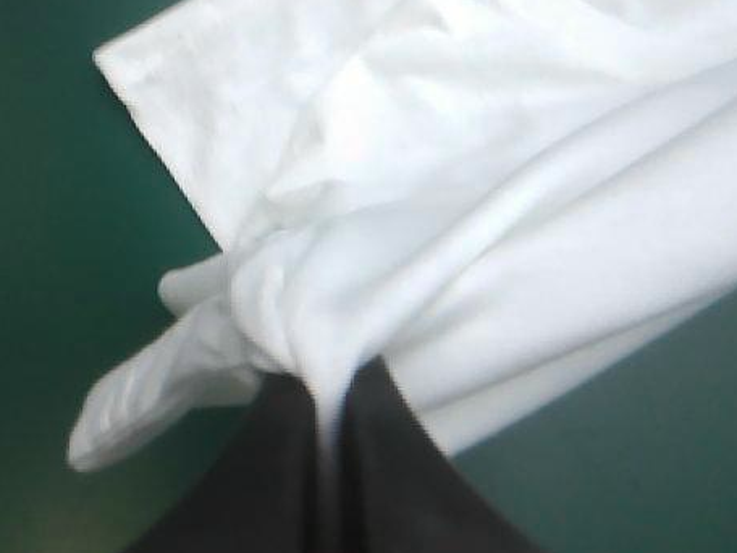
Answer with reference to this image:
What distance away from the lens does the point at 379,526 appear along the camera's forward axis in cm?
7.6

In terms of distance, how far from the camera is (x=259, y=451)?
0.294 ft

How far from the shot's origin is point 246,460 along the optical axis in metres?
0.088

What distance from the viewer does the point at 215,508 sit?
0.079 m

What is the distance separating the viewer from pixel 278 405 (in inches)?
3.91

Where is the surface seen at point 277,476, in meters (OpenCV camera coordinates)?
(-0.009, 0.020, 0.084)

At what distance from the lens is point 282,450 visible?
8.9cm

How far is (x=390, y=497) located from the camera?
0.081 metres

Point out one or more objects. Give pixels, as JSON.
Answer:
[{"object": "sleeve", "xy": [238, 80]}]

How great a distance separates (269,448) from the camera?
0.295 feet

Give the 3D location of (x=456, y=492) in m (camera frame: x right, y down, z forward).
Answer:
(0.009, 0.021, 0.083)
